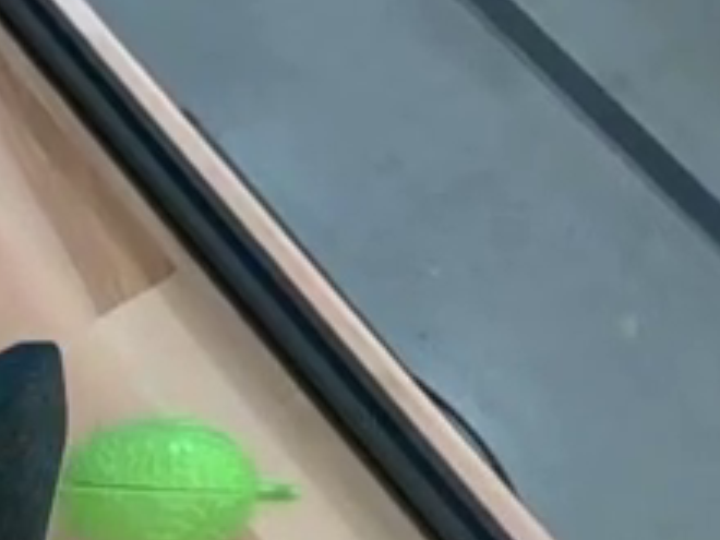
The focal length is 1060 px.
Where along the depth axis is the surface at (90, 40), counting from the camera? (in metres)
0.486 metres
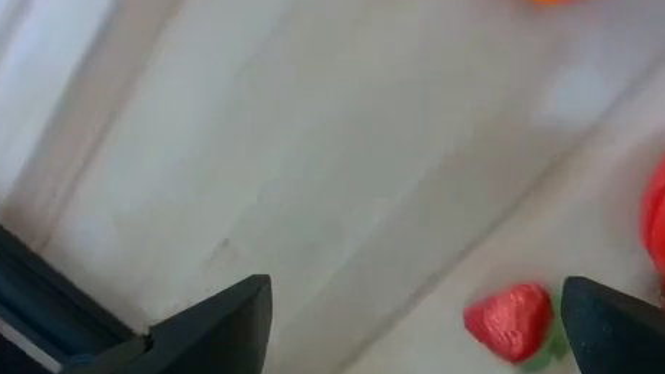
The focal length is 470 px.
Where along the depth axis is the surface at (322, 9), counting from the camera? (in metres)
0.169 metres
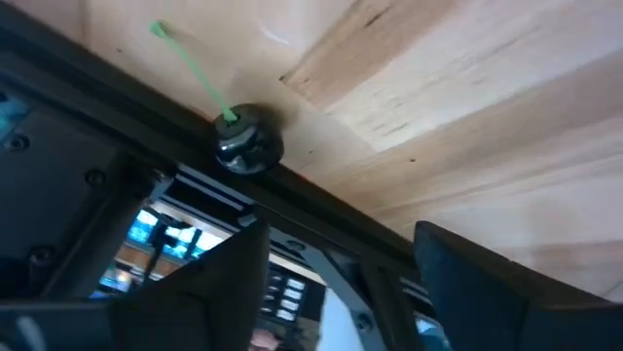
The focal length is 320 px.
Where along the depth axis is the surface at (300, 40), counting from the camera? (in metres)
0.080 metres
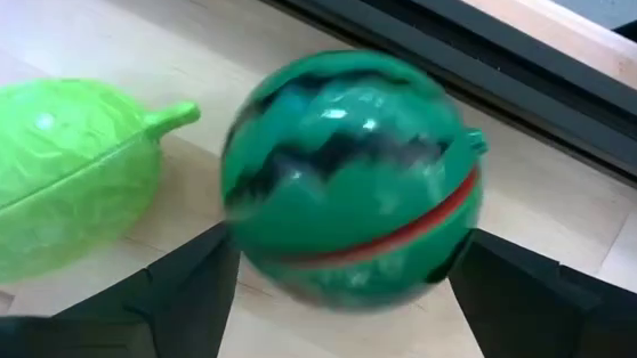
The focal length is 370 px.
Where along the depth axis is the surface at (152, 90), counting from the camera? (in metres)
0.123 metres
